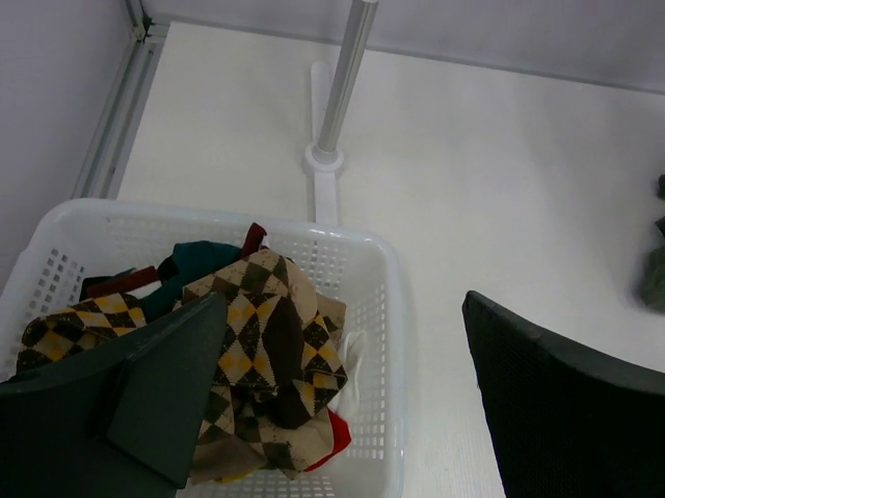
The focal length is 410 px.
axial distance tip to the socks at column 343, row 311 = 166 mm
